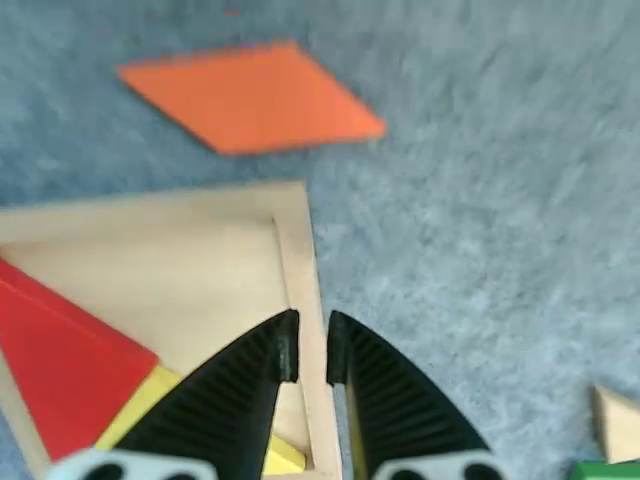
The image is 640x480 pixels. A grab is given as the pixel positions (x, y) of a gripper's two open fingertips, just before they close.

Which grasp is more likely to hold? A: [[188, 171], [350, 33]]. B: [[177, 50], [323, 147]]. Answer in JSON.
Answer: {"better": "A", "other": "slips"}

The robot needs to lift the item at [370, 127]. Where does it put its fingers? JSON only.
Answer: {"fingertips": [[237, 6], [266, 182]]}

